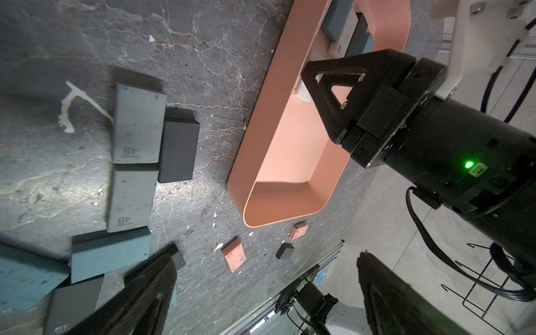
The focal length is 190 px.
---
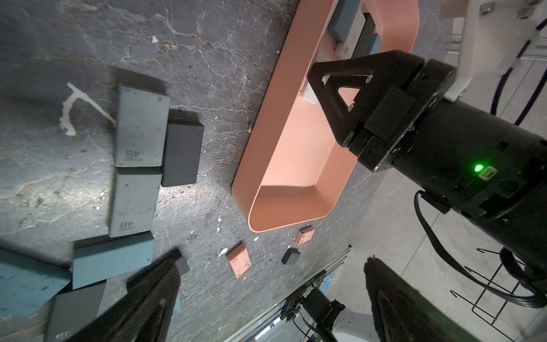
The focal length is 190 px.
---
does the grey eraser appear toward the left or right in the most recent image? left
